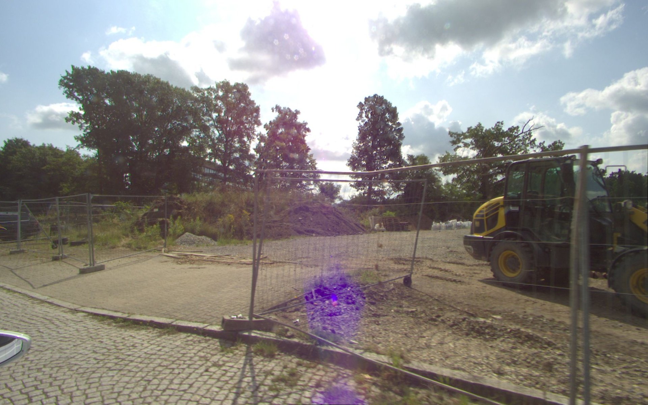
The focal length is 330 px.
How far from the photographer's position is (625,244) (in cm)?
530

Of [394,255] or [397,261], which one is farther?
[394,255]

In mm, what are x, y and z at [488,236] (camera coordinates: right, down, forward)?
(3723, 593, 7496)

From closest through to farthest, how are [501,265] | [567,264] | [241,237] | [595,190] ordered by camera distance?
[595,190], [567,264], [501,265], [241,237]

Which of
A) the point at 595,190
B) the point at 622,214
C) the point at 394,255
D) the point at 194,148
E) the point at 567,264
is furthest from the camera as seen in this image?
the point at 194,148

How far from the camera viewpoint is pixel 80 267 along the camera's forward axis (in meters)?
8.73

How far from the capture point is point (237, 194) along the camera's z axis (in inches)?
852

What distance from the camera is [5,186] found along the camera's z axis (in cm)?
7211

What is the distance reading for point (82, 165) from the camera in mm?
68218

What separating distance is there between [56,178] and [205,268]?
295 ft

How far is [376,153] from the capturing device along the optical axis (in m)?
66.7

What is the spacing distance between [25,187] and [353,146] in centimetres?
7739

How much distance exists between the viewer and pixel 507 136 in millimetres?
59658

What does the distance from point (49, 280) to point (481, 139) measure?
70349mm

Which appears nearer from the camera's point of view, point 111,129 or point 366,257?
point 366,257

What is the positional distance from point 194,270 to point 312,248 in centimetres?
504

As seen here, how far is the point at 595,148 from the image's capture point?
7.15 ft

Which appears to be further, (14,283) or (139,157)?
(139,157)

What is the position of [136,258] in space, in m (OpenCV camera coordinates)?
(-5.95, 1.51, 10.49)

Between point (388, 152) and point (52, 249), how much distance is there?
4946 centimetres

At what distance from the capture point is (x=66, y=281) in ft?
23.9

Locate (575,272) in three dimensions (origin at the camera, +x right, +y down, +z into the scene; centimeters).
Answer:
(518, 126, 684)

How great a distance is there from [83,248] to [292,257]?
8.99 m
